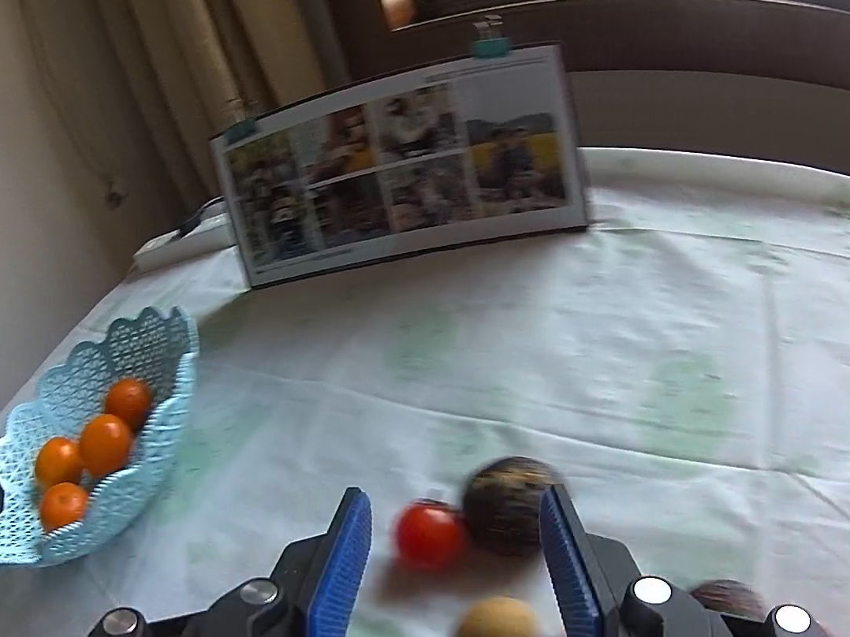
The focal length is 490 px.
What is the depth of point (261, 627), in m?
0.07
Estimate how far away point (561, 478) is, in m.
0.20
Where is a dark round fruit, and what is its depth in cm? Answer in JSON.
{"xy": [501, 497], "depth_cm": 17.1}
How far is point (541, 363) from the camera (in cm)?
24.8
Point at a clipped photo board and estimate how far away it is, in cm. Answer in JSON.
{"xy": [461, 151], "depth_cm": 32.6}
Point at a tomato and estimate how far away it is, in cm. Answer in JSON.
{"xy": [426, 529], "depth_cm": 17.0}
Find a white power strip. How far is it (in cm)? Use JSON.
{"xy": [216, 233], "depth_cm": 49.7}
